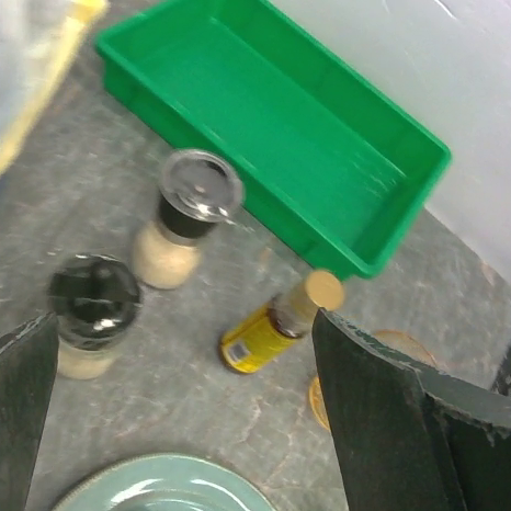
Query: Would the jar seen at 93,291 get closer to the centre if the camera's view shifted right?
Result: no
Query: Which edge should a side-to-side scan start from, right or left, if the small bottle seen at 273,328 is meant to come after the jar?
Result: left
